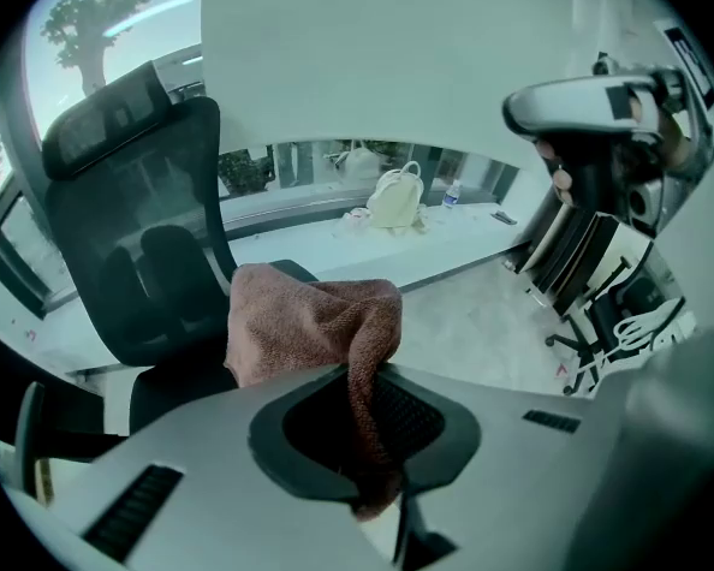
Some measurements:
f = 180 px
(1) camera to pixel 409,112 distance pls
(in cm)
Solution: ~44.6 centimeters
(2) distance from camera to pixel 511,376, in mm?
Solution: ~782 millimeters
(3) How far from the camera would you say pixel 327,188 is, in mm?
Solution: ~902 millimeters
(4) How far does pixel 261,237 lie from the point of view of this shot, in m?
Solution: ~0.679 meters
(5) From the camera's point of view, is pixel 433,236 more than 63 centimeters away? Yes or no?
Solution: Yes
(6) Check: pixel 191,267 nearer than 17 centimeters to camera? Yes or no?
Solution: No
